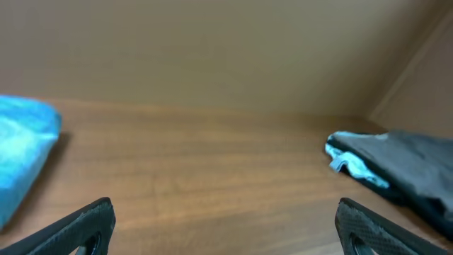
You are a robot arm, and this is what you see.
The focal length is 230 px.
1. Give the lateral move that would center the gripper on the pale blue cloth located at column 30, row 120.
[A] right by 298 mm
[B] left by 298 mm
B
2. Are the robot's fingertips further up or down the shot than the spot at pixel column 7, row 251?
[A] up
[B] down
A
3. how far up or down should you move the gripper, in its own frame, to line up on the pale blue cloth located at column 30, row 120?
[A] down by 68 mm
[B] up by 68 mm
A
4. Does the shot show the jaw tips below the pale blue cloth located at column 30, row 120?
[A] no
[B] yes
B
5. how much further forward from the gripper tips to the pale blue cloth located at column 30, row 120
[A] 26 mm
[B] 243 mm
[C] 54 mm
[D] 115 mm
B
